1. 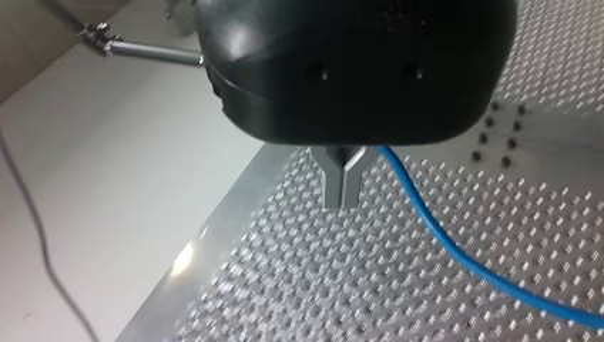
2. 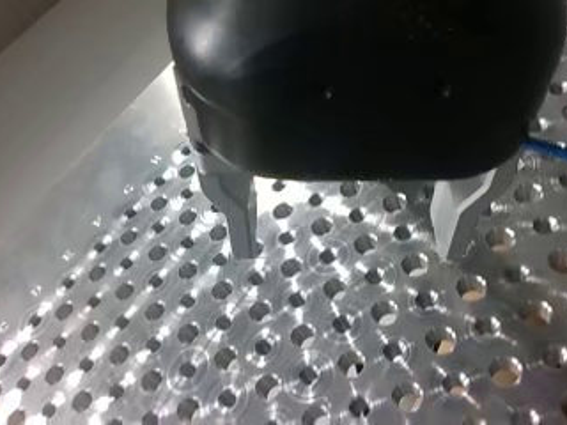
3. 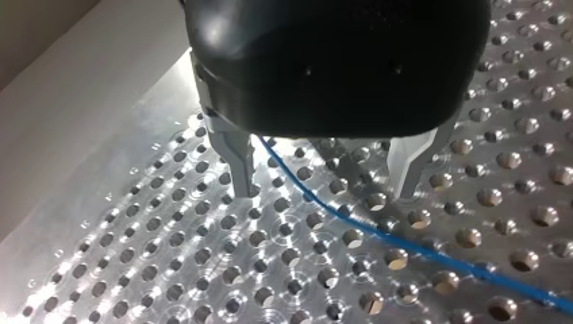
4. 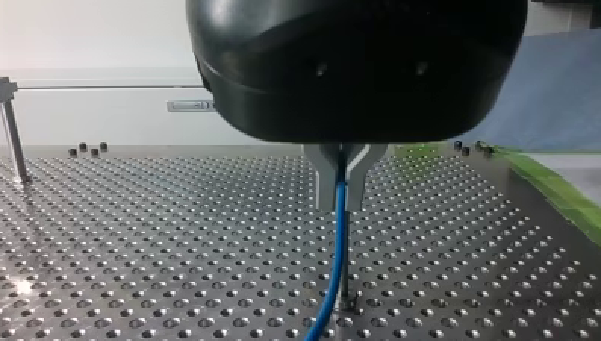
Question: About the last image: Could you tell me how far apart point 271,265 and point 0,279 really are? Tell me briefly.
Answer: roughly 0.19m

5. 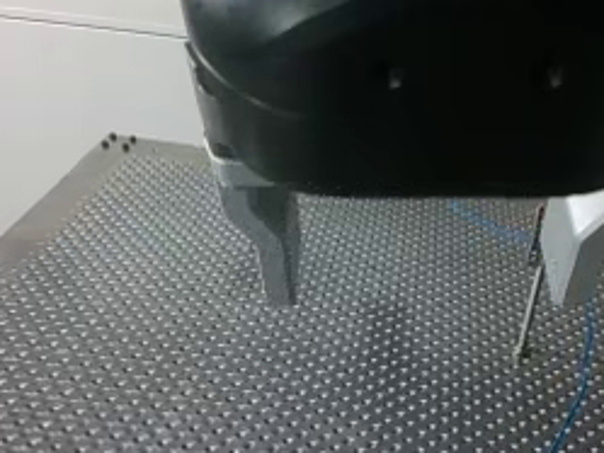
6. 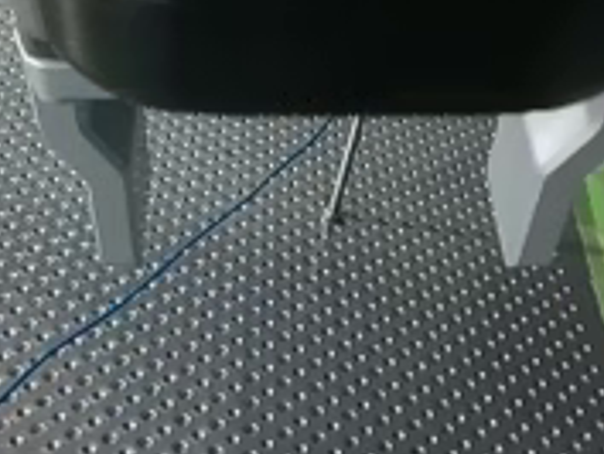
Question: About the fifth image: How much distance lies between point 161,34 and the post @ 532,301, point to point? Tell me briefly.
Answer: Straight line: 1.09m.

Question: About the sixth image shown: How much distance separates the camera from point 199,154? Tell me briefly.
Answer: Point 199,154 sits about 0.81m away.

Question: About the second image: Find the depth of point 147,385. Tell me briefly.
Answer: Looks like 0.19m.

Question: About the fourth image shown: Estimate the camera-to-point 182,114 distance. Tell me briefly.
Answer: I'd say 1.11m.

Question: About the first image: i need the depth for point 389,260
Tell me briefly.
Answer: The depth is 0.41m.

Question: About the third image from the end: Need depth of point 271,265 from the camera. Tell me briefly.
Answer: Somewhere near 0.33m.

